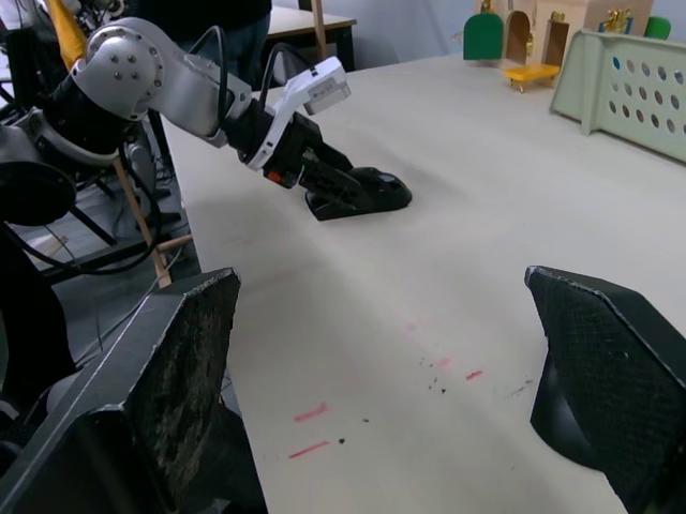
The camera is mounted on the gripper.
pixel x=432, y=206 depth value (millimetres) ... 419
pixel x=397, y=440 compared to pixel x=404, y=364, nearer ... pixel x=397, y=440
measured depth of pixel x=316, y=278 (millimetres) ... 338
pixel x=220, y=240 → pixel x=432, y=206 length (millimetres) ... 211
pixel x=307, y=286 observed depth (millimetres) ... 331
pixel x=220, y=240 depth (millimetres) ... 402
